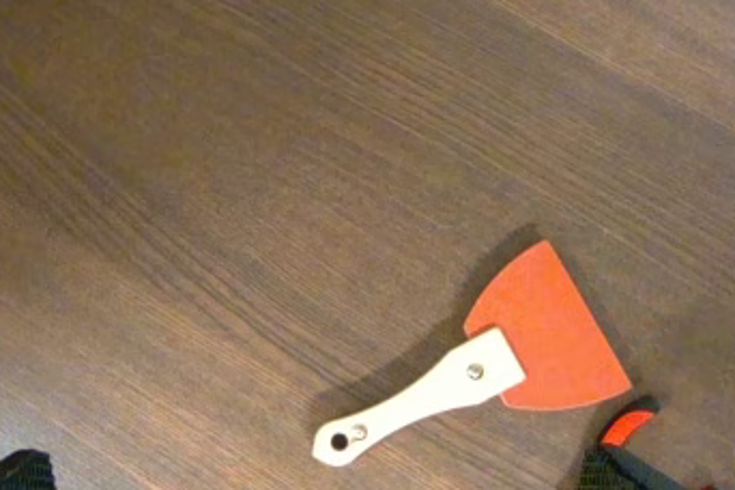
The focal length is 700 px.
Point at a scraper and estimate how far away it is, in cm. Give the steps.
Position in the image: (531, 357)
Opposite edges: (326, 463), (589, 313)
Span in pixels = √((589 − 326)² + (463 − 313)²) = 303 px
Physical span ≈ 18.0 cm
Distance = focal length × physical span / span in pixels = 700 × 18.0 / 303 = 41.6 cm
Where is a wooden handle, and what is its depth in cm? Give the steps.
Position in the image: (476, 372)
Opposite edges: (316, 459), (510, 352)
Span in pixels = √((510 − 316)² + (459 − 352)²) = 222 px
Physical span ≈ 12.9 cm
Distance = focal length × physical span / span in pixels = 700 × 12.9 / 222 = 40.7 cm
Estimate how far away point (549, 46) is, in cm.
46.3
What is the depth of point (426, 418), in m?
0.42
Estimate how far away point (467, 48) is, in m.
0.47
